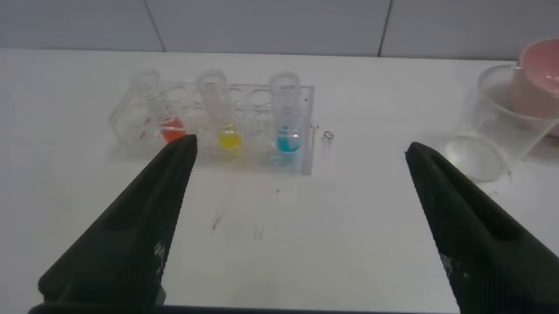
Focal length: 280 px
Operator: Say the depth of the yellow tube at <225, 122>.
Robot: Approximately 32.9 cm.
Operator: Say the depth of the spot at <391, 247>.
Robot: Approximately 28.9 cm.
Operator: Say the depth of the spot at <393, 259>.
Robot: Approximately 28.2 cm.
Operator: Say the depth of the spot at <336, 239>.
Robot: Approximately 29.9 cm.
